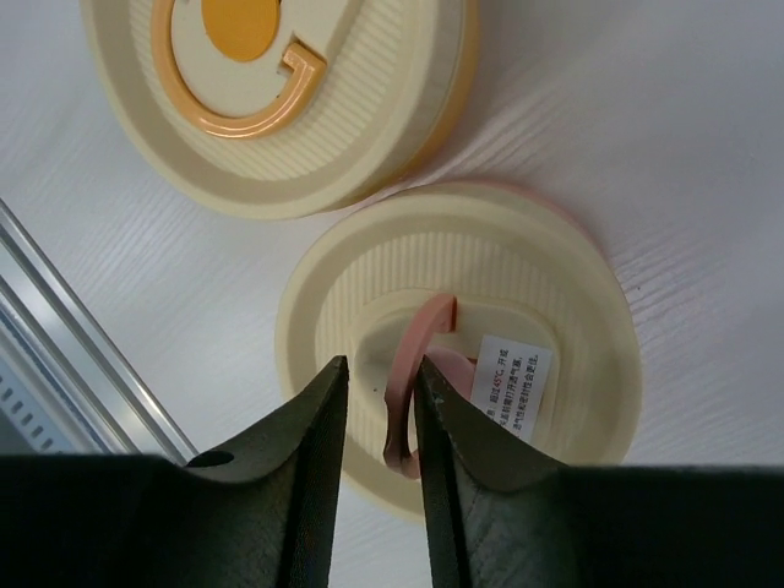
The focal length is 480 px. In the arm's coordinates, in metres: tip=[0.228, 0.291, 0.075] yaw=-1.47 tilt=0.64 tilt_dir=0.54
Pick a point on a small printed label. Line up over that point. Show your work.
Small printed label: at (512, 368)
Spot straight below the gripper: (384, 357)
Error right in the picture ≈ 0.040 m
Error up in the picture ≈ 0.003 m
Picture right, in the arm's axes = (cos(yaw), sin(yaw)) = (cos(-1.47), sin(-1.47)) = (0.101, -0.995)
Picture up, in the arm's axes = (-sin(yaw), cos(yaw)) = (0.995, 0.101)
Move = error right × picture right + error up × picture up = 0.040 × (0.101, -0.995) + 0.003 × (0.995, 0.101) = (0.007, -0.039) m
Target = tip + move = (0.228, 0.291) + (0.007, -0.039) = (0.235, 0.252) m
Distance to move = √(0.007² + (-0.039)²) = 0.040 m
Lined up before the move (within 0.02 m)? 0.040 ≥ 0.02, so no
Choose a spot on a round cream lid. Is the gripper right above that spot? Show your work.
Round cream lid: at (276, 109)
Spot straight below the gripper: (384, 357)
Error right in the picture ≈ -0.032 m
Error up in the picture ≈ 0.075 m
Picture right, in the arm's axes = (cos(yaw), sin(yaw)) = (cos(-1.47), sin(-1.47)) = (0.101, -0.995)
Picture up, in the arm's axes = (-sin(yaw), cos(yaw)) = (0.995, 0.101)
Move = error right × picture right + error up × picture up = -0.032 × (0.101, -0.995) + 0.075 × (0.995, 0.101) = (0.071, 0.039) m
Target = tip + move = (0.228, 0.291) + (0.071, 0.039) = (0.299, 0.330) m
Distance to move = √(0.071² + 0.039²) = 0.081 m
Lined up (within 0.02 m)? 0.081 ≥ 0.02, so no
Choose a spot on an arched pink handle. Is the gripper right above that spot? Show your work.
Arched pink handle: at (434, 319)
Spot straight below the gripper: (384, 357)
Error right in the picture ≈ 0.018 m
Error up in the picture ≈ 0.020 m
Picture right, in the arm's axes = (cos(yaw), sin(yaw)) = (cos(-1.47), sin(-1.47)) = (0.101, -0.995)
Picture up, in the arm's axes = (-sin(yaw), cos(yaw)) = (0.995, 0.101)
Move = error right × picture right + error up × picture up = 0.018 × (0.101, -0.995) + 0.020 × (0.995, 0.101) = (0.022, -0.016) m
Target = tip + move = (0.228, 0.291) + (0.022, -0.016) = (0.250, 0.275) m
Distance to move = √(0.022² + (-0.016)²) = 0.027 m
Lined up (within 0.02 m)? 0.027 ≥ 0.02, so no
